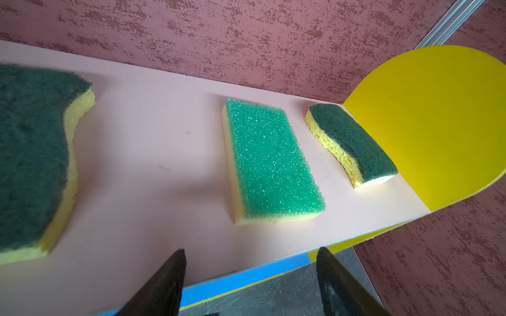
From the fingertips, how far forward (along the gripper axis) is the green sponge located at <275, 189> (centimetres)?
4.7 centimetres from the fingertips.

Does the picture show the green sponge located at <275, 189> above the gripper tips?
Yes.

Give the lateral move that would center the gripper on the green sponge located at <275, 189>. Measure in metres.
Looks like 0.019 metres right.

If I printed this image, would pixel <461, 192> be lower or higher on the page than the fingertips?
In the image, pixel <461, 192> appears higher than the fingertips.

